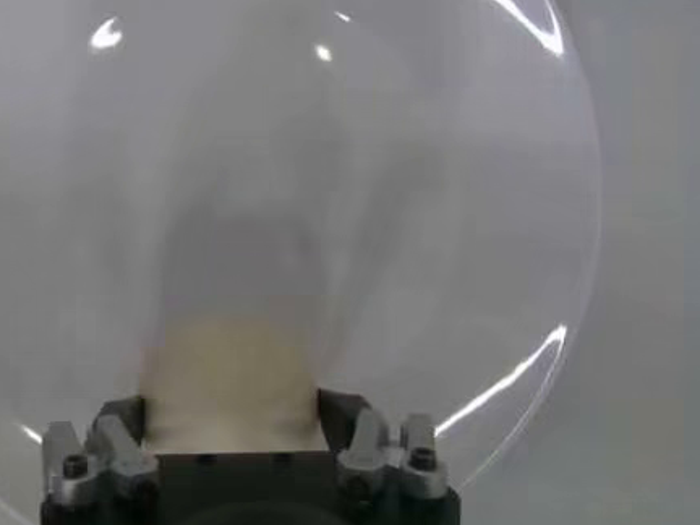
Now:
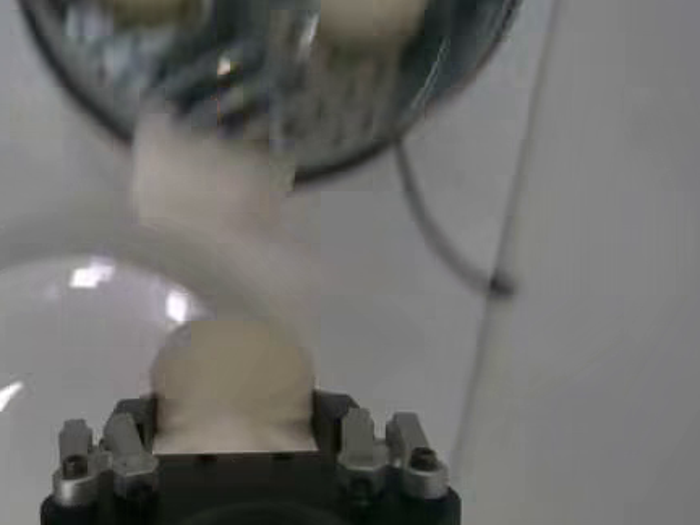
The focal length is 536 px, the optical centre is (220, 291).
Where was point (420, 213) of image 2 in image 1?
out of view
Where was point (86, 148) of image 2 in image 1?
out of view
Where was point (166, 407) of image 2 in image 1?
moved
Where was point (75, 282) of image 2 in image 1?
out of view
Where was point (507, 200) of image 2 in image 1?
out of view
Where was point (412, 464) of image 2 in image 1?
on the gripper
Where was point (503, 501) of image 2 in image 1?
out of view
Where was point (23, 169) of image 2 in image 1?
out of view
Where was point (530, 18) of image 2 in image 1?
out of view
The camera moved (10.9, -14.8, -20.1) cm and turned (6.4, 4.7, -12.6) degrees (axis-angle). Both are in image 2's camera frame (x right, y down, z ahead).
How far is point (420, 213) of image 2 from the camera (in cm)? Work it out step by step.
Match in image 1: out of view, so can't triangulate
Depth by eye ≈ 51.3 cm
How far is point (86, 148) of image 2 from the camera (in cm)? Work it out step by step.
Match in image 1: out of view, so can't triangulate
Depth by eye ≈ 46.9 cm
